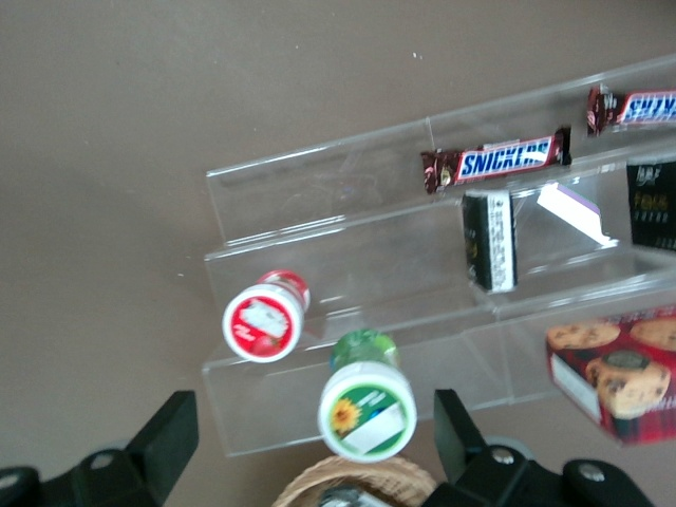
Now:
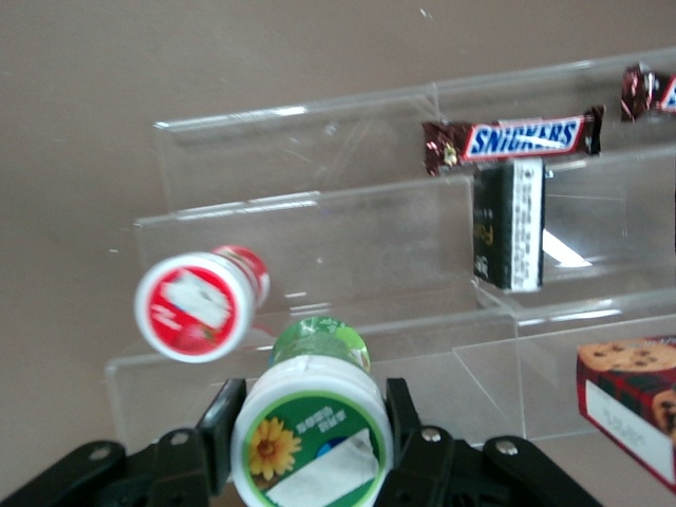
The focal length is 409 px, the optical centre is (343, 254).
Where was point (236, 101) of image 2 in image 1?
[267, 148]
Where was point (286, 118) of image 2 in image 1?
[309, 158]
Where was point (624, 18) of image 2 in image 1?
[588, 42]
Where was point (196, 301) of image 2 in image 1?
[264, 320]
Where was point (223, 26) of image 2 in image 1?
[251, 88]
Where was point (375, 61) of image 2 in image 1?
[378, 102]
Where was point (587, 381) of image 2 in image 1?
[554, 355]
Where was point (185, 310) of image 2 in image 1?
[256, 326]
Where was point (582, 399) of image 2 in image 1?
[550, 368]
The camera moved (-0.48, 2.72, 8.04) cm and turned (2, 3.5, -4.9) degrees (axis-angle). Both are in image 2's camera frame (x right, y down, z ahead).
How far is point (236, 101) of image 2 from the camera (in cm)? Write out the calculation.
Same point in image 1: (267, 148)
Lens distortion: small
Corrected for the turn = (267, 148) rotated by (-2, -3.5, 4.9) degrees = (250, 155)
Parallax in y = 155 - 101 = 54 px
Pixels from centre = 155 - 254 = -99 px
Depth = (focal length × move down - pixels from centre × move ahead) / parallax = (409 × 2.72 - (-99) × 8.04) / 54 = (1112.48 - (-795.96)) / 54 = 1908.44 / 54 = 35.3 cm
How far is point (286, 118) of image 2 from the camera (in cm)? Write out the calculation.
Same point in image 1: (309, 158)
Lens distortion: small
Corrected for the turn = (309, 158) rotated by (-2, -3.5, 4.9) degrees = (292, 169)
Parallax in y = 169 - 118 = 51 px
Pixels from centre = 169 - 254 = -85 px
Depth = (focal length × move down - pixels from centre × move ahead) / parallax = (409 × 2.72 - (-85) × 8.04) / 51 = (1112.48 - (-683.4)) / 51 = 1795.88 / 51 = 35.2 cm
